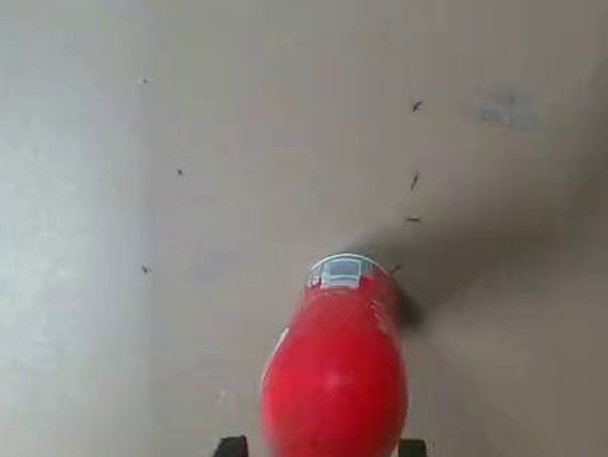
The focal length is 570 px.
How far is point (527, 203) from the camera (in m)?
0.282
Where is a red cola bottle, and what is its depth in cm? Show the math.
Position in the image: (333, 386)
Edge pixels: (264, 429), (397, 438)
Apparent size = √((397 − 264)² + (438 − 429)²) = 133 px
Actual size ≈ 4.1 cm
Distance from the camera = focal length × actual size / apparent size = 570 × 4.1 / 133 = 17.6 cm
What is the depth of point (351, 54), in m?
0.267
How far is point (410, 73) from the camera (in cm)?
26.8
